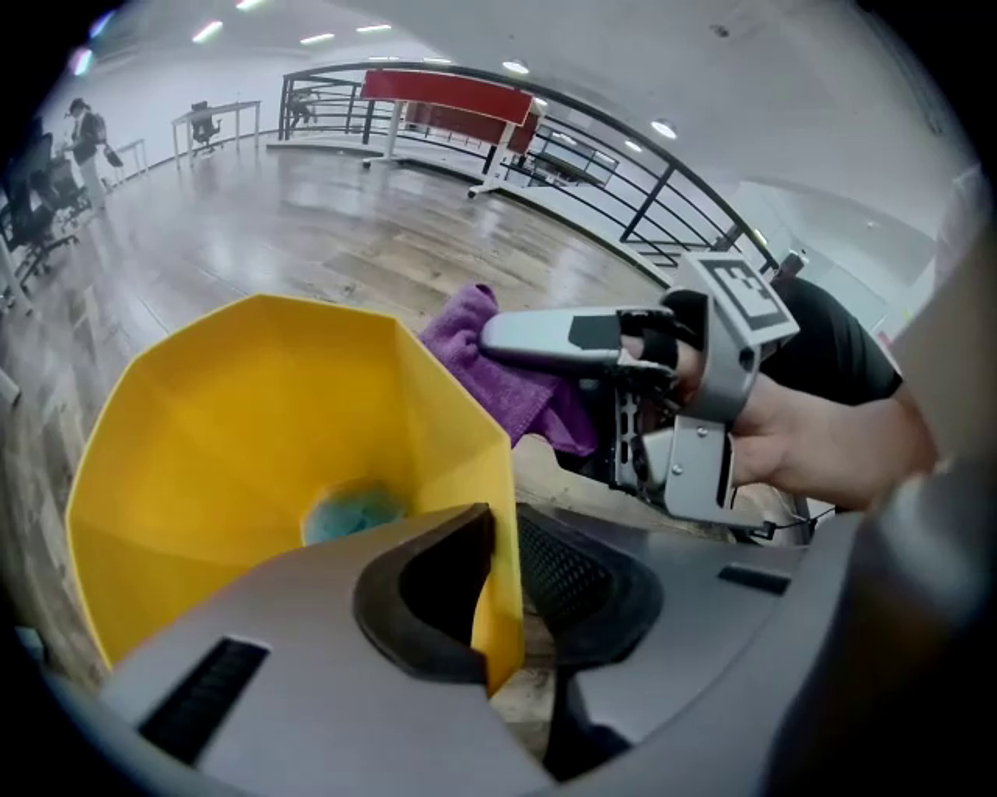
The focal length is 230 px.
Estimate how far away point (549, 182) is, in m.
1.698
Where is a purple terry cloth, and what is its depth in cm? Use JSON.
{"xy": [527, 402], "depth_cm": 13.4}
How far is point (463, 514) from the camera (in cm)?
8.8
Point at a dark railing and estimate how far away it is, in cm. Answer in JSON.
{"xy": [659, 209], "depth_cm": 158.4}
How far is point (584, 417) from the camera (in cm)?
15.0
